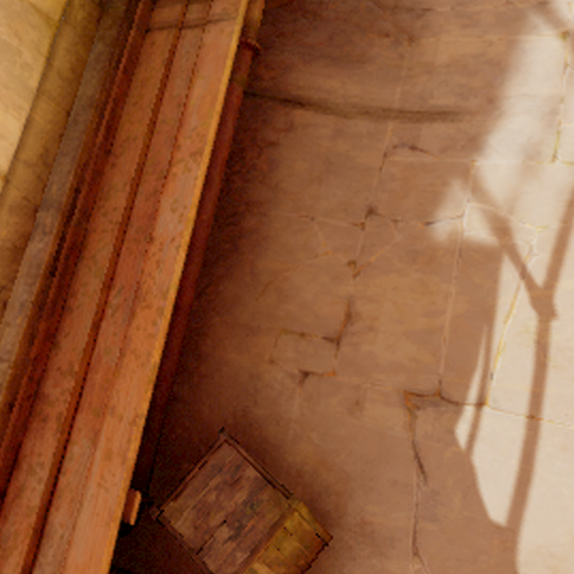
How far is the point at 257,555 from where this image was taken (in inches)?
138

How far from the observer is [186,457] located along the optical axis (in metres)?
4.47

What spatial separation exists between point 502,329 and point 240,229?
1.73 meters

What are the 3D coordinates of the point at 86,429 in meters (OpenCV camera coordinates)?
(-1.00, 0.69, 3.37)

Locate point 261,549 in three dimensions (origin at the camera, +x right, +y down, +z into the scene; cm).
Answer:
(-16, 121, 351)

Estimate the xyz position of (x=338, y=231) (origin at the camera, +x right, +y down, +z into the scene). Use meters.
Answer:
(0.31, -0.40, 4.79)

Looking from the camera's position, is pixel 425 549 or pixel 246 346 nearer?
pixel 425 549

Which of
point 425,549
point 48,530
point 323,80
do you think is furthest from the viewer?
point 323,80

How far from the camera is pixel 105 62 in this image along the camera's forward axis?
377 cm

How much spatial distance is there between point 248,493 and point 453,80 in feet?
10.9

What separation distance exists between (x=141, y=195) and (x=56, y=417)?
4.09ft

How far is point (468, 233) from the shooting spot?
4625mm

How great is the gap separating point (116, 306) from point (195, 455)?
136cm

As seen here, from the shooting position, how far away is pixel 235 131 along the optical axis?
508 cm

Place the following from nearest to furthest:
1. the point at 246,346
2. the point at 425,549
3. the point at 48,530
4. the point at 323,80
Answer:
the point at 48,530
the point at 425,549
the point at 246,346
the point at 323,80

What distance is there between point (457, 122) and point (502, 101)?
0.33 meters

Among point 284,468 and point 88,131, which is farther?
point 284,468

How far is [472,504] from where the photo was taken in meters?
3.97

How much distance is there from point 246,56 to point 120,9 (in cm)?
139

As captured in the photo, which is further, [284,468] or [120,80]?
[284,468]

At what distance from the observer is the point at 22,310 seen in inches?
135

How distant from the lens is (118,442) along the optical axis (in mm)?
3265

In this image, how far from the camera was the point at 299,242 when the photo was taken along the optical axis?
15.7 ft
